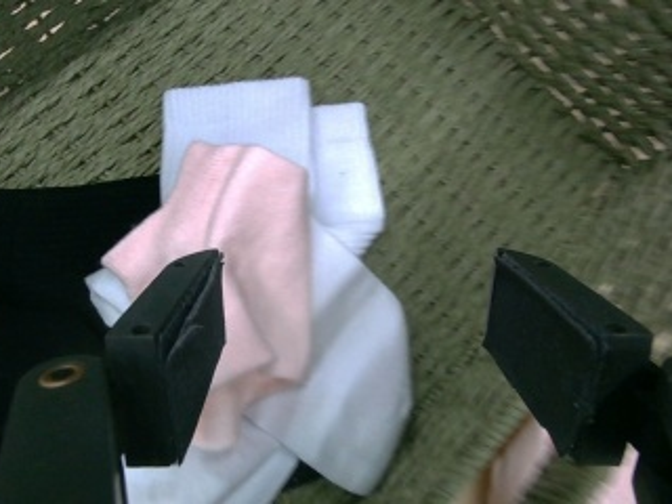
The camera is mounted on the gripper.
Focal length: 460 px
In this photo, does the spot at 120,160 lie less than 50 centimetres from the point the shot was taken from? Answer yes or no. yes
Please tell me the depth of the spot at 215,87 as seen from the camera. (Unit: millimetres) 210 millimetres, roughly.
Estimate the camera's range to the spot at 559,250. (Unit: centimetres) Close to 24.3 centimetres.
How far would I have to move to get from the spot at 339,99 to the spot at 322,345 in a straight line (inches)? Roughly 5.0 inches.
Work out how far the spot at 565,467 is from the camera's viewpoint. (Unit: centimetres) That's 11.3 centimetres.
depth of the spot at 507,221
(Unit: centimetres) 24.4 centimetres or so.
